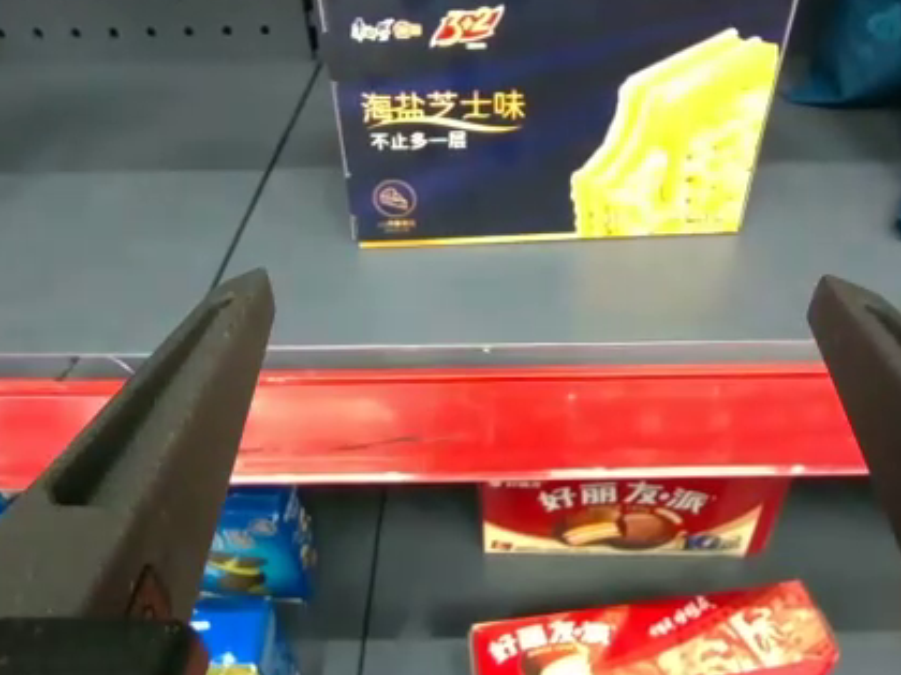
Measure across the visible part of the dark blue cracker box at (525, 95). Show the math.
True span ~ 15.6 cm
Edges: (335, 102), (772, 86)
Apparent span = sqrt((772 - 335)**2 + (102 - 86)**2) = 437 px
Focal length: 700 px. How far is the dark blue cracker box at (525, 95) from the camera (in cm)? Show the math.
Depth = focal length * true span / apparent span = 700 * 15.6 / 437 = 25.0 cm
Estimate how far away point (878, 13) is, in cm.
35.3
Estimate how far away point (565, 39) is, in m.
0.237
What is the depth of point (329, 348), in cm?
23.8
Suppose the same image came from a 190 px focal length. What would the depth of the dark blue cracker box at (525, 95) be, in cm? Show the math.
Depth = focal length * true span / apparent span = 190 * 15.6 / 437 = 6.8 cm
